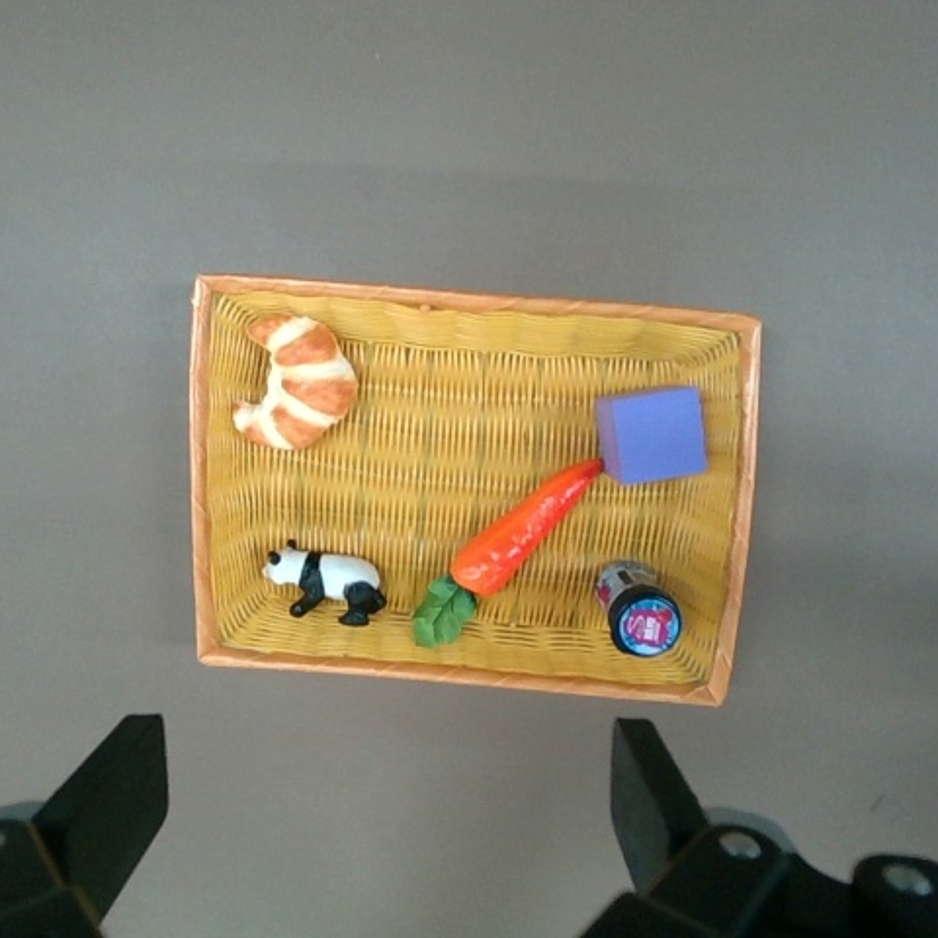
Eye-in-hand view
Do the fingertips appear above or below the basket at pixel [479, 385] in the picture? The fingertips appear below the basket at pixel [479, 385] in the picture.
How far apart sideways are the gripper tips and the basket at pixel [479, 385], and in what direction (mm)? 43 mm right, roughly.
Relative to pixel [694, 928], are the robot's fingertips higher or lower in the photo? In the photo, the robot's fingertips appear higher than pixel [694, 928].
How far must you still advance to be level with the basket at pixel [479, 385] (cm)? Around 43.2 cm forward.
